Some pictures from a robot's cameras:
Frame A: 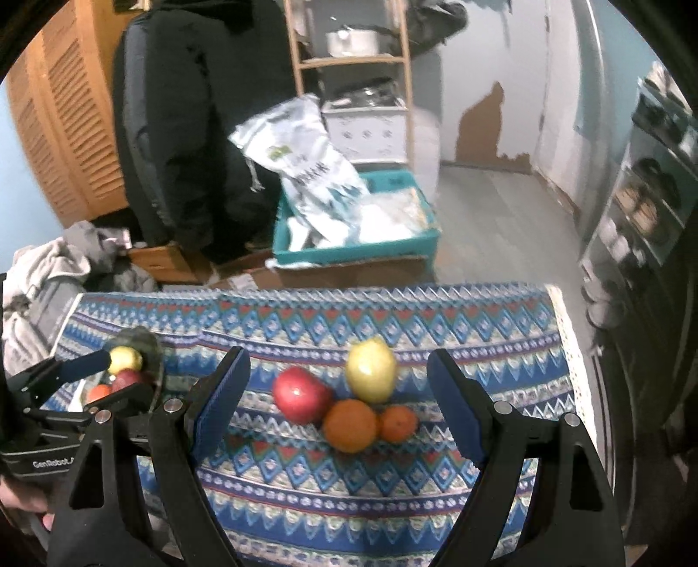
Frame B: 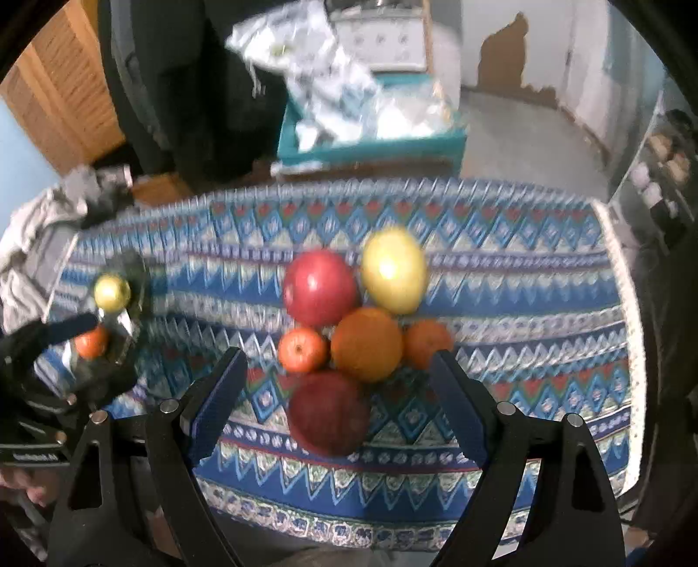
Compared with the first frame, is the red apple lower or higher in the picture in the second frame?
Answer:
higher
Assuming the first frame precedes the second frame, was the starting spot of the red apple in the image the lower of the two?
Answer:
yes
